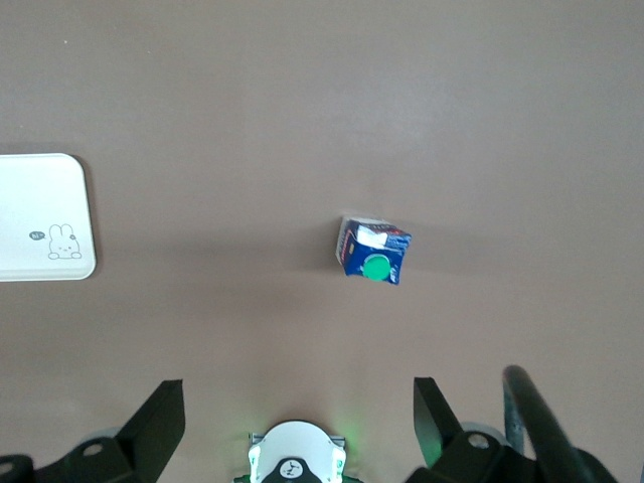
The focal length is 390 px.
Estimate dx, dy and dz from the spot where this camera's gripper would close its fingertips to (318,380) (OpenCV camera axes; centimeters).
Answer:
(-0.1, 20.1, 57.1)

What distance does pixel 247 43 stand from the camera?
61.8 cm

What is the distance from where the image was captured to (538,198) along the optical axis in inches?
25.92

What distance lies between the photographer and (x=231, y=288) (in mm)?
700

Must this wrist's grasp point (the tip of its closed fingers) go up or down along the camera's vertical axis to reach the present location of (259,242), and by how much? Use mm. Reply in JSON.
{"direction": "up", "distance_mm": 62}

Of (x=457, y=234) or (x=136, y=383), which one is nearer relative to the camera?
(x=457, y=234)

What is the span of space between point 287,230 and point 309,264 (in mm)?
70

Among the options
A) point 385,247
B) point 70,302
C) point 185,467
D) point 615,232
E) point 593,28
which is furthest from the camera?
point 185,467

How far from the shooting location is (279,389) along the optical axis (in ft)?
2.43

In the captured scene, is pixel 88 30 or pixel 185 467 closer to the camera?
pixel 88 30

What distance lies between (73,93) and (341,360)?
652 millimetres

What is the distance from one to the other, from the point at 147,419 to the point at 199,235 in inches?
23.20

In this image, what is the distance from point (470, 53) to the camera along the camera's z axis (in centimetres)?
61.5

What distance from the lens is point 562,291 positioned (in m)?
0.69

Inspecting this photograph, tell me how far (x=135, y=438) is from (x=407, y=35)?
65.7 centimetres

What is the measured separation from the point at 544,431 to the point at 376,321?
0.61 meters

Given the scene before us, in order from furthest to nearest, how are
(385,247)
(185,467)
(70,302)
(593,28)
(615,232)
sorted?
1. (185,467)
2. (70,302)
3. (615,232)
4. (593,28)
5. (385,247)

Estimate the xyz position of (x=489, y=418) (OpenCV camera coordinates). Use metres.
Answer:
(0.317, 0.337, 0.744)

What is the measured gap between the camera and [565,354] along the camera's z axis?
0.71m

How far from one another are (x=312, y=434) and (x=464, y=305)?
1.218 ft

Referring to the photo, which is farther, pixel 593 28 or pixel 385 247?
pixel 593 28

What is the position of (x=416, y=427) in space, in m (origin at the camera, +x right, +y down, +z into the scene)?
(0.034, 0.069, 0.146)

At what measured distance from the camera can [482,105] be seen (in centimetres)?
63.0

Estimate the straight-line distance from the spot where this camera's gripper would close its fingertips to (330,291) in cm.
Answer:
53.6

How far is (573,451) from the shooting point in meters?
0.10

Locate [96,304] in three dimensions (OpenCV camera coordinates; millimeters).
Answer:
(-420, 113, 711)

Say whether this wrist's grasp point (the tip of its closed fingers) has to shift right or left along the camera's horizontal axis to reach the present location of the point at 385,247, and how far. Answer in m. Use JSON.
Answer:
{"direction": "right", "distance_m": 0.085}
